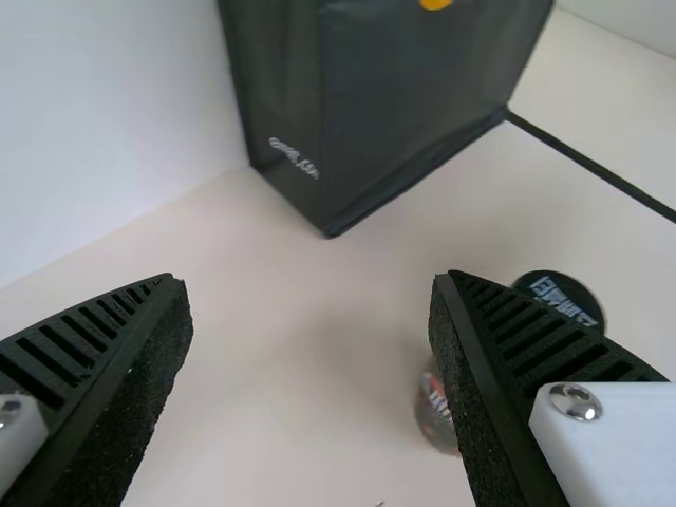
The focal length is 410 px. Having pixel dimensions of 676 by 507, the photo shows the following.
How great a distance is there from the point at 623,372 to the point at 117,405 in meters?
0.096

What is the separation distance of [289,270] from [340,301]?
0.172 ft

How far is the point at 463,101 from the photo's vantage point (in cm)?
38.4

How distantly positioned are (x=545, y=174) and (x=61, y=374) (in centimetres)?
45.8

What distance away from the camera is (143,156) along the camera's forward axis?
0.347 metres

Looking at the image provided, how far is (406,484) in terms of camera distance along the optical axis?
270mm

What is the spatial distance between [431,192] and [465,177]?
4.4cm

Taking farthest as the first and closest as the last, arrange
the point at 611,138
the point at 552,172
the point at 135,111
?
the point at 611,138
the point at 552,172
the point at 135,111

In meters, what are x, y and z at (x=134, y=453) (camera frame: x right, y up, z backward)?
(-0.043, -0.043, -0.085)

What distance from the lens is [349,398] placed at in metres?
0.300

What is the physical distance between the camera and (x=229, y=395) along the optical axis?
29.8 centimetres

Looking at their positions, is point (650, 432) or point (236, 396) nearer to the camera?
point (650, 432)

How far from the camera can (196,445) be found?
0.916 feet

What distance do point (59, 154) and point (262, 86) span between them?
15.8 cm

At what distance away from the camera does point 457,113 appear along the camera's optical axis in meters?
0.392

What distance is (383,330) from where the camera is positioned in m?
0.330

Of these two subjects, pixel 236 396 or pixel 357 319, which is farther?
pixel 357 319

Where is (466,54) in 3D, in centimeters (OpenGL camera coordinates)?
(10.3, 15.5, -32.9)

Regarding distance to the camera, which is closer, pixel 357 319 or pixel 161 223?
pixel 357 319

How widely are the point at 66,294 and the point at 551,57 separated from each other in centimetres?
64.0

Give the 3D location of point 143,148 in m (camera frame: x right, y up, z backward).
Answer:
(-0.163, 0.082, -0.342)

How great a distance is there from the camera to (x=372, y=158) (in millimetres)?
345

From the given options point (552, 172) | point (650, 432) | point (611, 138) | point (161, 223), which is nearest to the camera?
point (650, 432)
